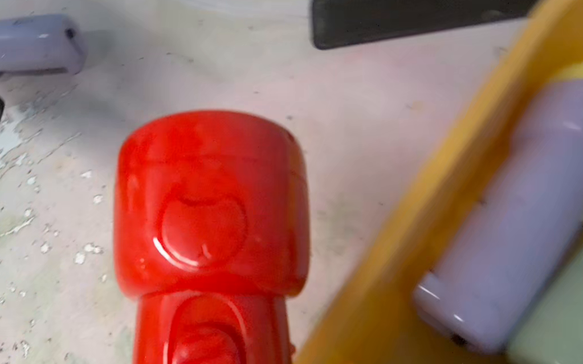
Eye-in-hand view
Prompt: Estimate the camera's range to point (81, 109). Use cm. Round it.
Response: 29

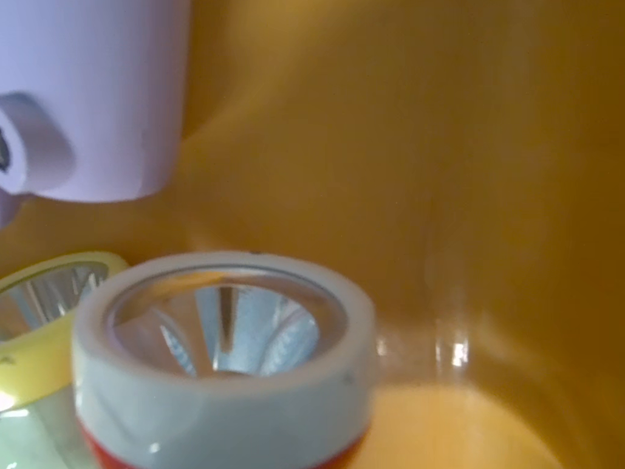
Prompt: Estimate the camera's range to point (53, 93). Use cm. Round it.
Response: 6

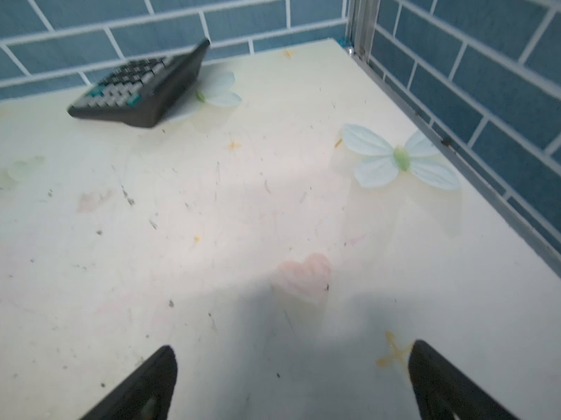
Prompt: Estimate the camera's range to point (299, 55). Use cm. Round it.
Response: 36

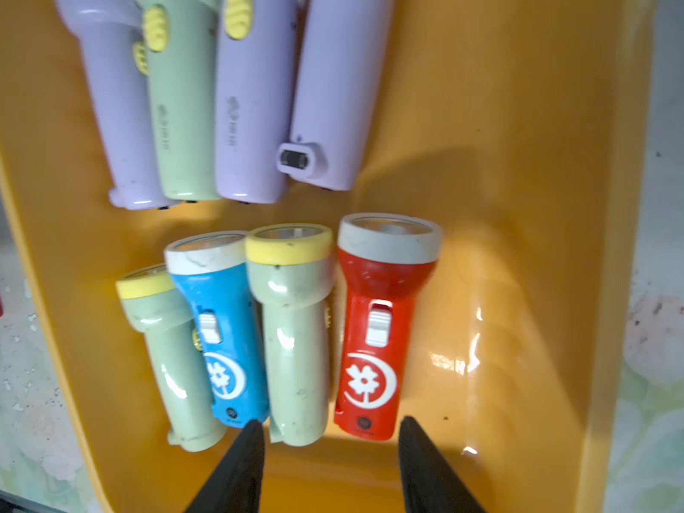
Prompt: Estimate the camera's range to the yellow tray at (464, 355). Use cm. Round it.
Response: 17

